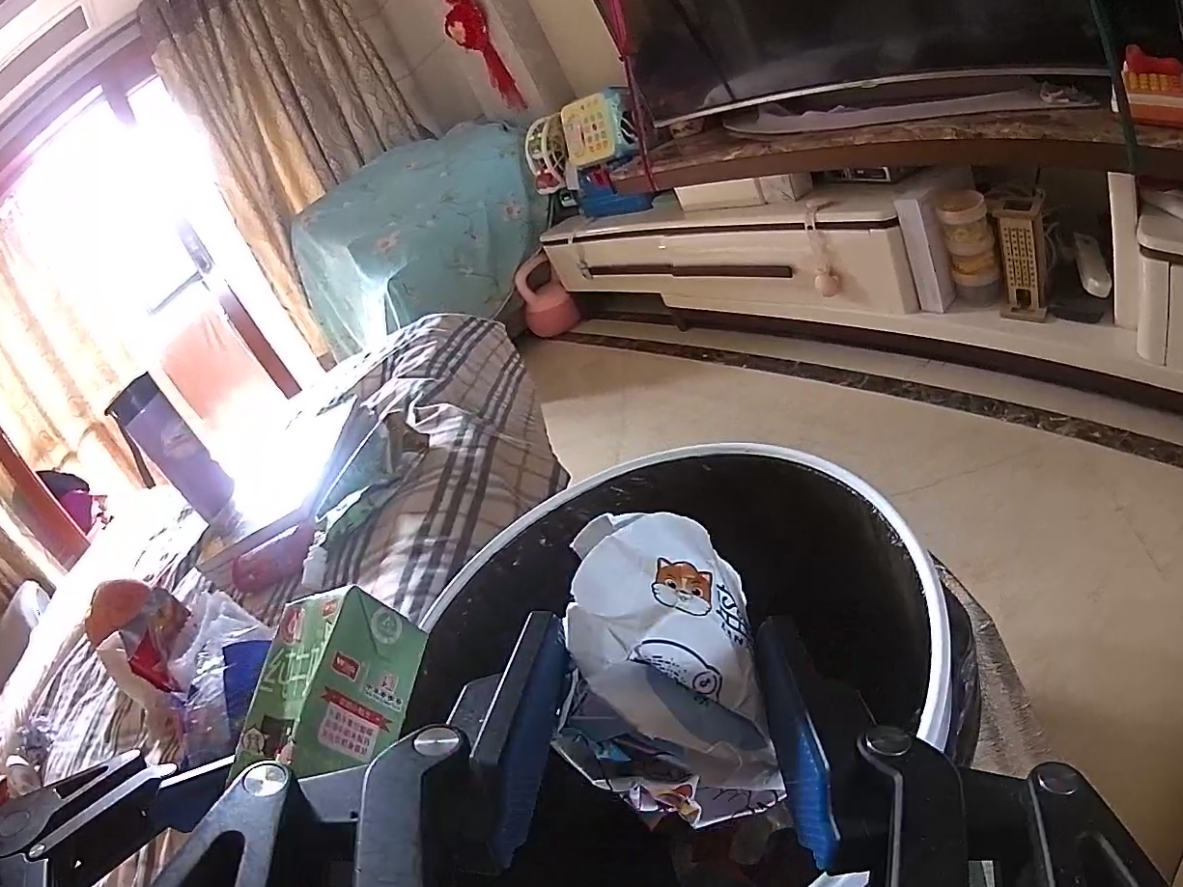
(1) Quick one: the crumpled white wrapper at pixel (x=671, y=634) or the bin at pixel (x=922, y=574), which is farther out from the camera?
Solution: The bin.
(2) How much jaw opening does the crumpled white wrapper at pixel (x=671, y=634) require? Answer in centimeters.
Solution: 3.1 centimetres.
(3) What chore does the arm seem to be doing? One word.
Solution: tidying
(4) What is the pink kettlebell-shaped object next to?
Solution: the white TV cabinet
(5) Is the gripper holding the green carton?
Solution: no, it isn't
